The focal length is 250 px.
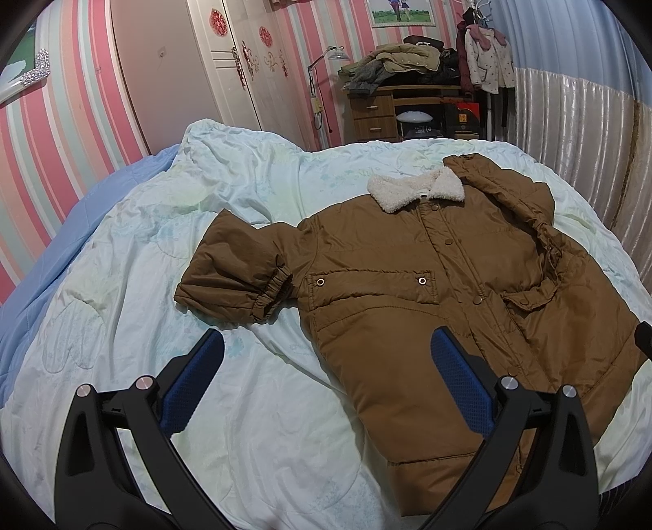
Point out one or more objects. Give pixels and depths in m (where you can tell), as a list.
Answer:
- blue sheet (61, 245)
- brown padded jacket (428, 285): 0.327 m
- pale quilt (204, 408): 0.259 m

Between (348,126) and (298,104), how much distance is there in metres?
0.511

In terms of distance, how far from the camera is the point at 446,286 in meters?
0.321

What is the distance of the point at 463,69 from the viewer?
1278 millimetres

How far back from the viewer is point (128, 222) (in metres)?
0.489

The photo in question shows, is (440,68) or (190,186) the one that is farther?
(440,68)

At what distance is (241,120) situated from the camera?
43.95 inches

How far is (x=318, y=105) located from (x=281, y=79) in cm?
46.8

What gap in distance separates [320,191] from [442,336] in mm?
651

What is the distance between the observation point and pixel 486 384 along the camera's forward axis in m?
0.063

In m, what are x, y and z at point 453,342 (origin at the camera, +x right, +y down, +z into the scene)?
(0.053, 0.033, 0.088)

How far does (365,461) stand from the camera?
0.656ft

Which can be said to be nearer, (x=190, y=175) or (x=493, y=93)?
(x=190, y=175)

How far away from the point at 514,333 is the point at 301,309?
0.299 metres

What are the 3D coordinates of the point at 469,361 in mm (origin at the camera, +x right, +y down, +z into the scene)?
(54, 37, 76)

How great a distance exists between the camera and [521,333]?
0.793 ft

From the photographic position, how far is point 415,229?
17.79 inches
